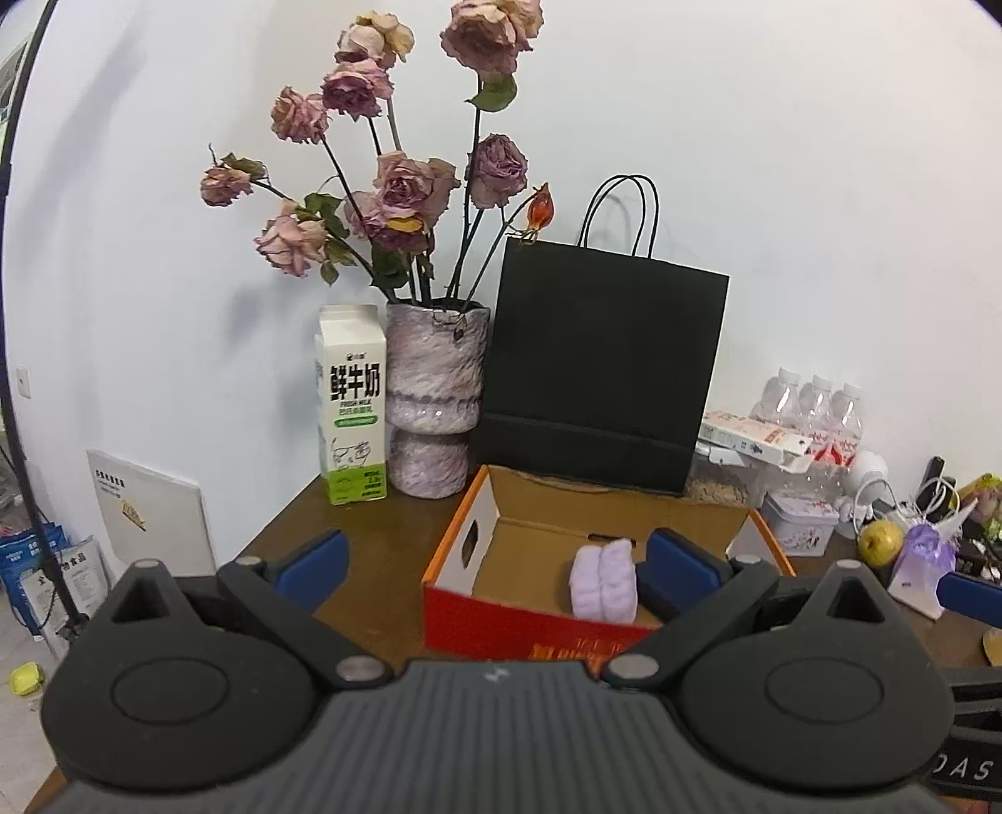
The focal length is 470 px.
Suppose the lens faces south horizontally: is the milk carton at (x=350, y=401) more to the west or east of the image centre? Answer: east
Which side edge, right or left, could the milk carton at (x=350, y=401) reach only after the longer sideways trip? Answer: right
